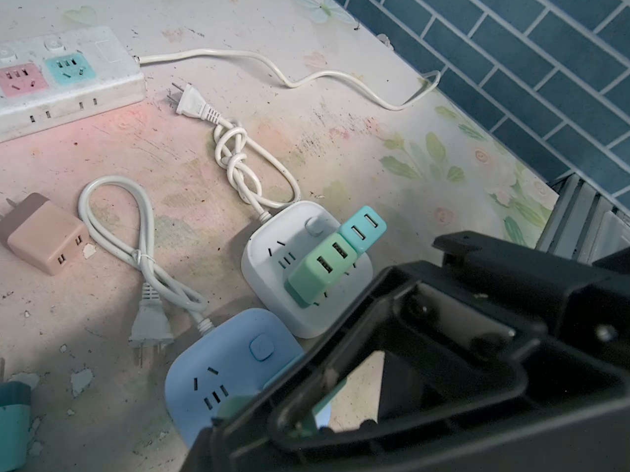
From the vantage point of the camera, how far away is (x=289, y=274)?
0.808 ft

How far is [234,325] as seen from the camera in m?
0.232

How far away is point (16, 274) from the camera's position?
212 millimetres

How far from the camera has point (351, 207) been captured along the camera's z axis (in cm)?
37.4

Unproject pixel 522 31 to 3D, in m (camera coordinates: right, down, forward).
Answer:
(0.294, -0.277, 0.542)

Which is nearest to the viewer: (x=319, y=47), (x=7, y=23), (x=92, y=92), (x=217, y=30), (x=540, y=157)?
(x=92, y=92)

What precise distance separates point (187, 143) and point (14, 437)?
0.255 m

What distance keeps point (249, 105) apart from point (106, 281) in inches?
9.53

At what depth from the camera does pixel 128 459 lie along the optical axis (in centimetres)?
19.6

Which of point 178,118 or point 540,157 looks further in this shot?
point 540,157

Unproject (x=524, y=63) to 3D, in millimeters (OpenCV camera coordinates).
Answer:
(307, -242, 561)

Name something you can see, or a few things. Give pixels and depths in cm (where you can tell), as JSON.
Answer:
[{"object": "looped white cord", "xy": [121, 224]}, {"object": "light-green plug", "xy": [318, 267], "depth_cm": 23.2}, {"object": "aqua plug", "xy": [362, 228], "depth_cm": 26.2}, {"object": "blue cube socket", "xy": [213, 380], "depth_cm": 21.1}, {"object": "pinkish-tan plug", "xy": [40, 233], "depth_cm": 21.0}, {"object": "white cube socket", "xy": [278, 254], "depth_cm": 27.4}]

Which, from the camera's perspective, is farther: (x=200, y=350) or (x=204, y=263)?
(x=204, y=263)

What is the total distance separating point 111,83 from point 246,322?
24.0 centimetres

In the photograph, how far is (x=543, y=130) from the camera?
23.40 inches

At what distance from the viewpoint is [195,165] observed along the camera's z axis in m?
0.316

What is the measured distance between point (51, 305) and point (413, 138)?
1.471 feet

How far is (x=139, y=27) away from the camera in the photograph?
371 millimetres
